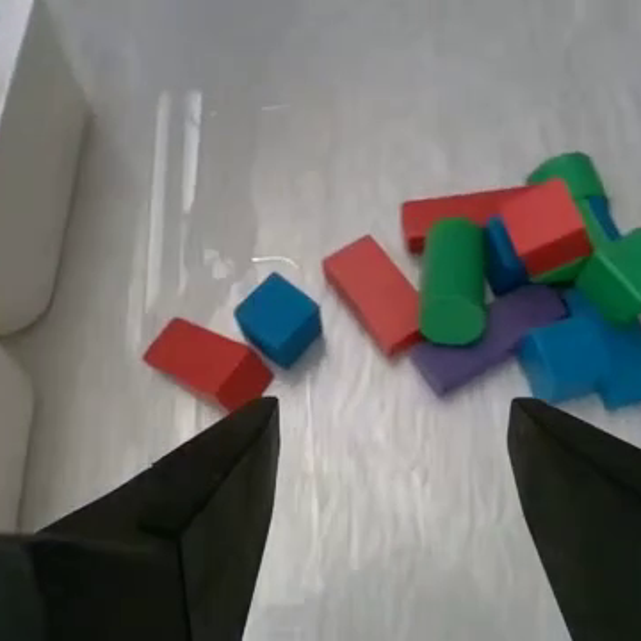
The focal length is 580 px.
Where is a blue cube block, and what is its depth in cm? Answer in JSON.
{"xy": [276, 312], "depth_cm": 27.2}
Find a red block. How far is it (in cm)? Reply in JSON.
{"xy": [214, 364], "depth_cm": 27.1}
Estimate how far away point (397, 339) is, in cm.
27.7
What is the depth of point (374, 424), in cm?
27.6
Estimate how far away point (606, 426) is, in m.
0.268
